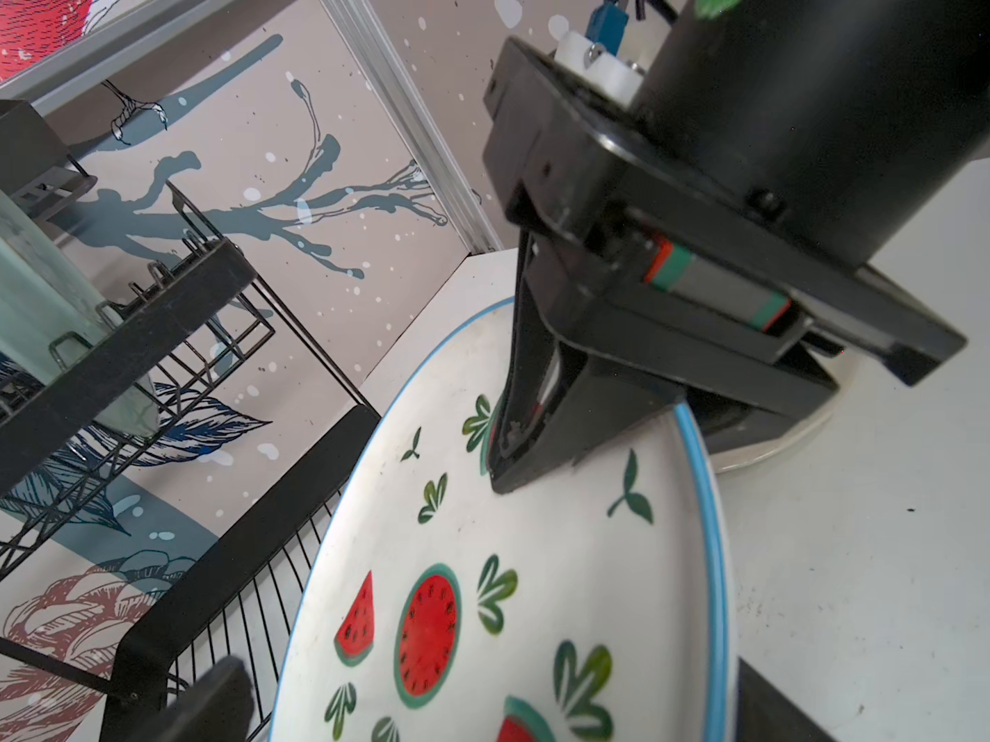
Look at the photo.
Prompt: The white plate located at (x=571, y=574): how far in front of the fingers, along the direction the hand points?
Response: Looks like 1.0 in.

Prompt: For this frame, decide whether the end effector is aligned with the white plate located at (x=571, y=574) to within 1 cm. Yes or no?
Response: No

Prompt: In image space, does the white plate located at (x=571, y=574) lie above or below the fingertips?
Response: The white plate located at (x=571, y=574) appears above the fingertips in the photo.

